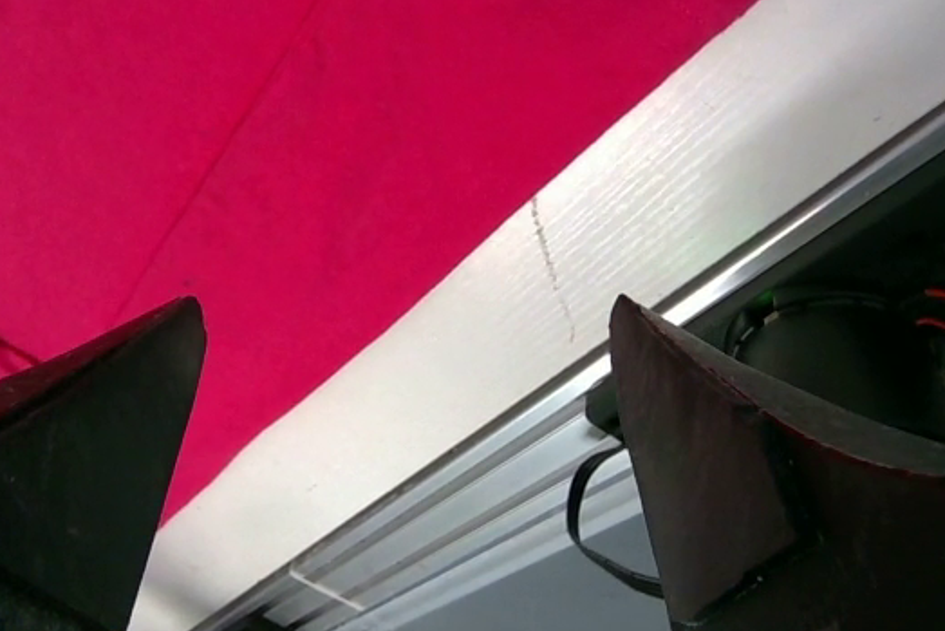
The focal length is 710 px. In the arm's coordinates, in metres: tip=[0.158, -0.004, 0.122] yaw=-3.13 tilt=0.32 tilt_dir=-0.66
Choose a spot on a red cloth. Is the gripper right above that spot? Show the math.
Red cloth: at (246, 55)
Going straight down, the gripper lands at: (501, 79)
Error right in the picture ≈ -0.092 m
Error up in the picture ≈ -0.002 m
Picture right, in the arm's axes = (cos(yaw), sin(yaw)) = (cos(-3.13), sin(-3.13)) = (-1.000, -0.012)
Picture up, in the arm's axes = (-sin(yaw), cos(yaw)) = (0.012, -1.000)
Move = error right × picture right + error up × picture up = -0.092 × (-1.000, -0.012) + (-0.002) × (0.012, -1.000) = (0.092, 0.003) m
Goal = tip + move = (0.158, -0.004) + (0.092, 0.003) = (0.250, -0.001) m
Length of the move = √(0.092² + 0.003²) = 0.092 m
Lined up (within 0.02 m)? 0.092 ≥ 0.02, so no
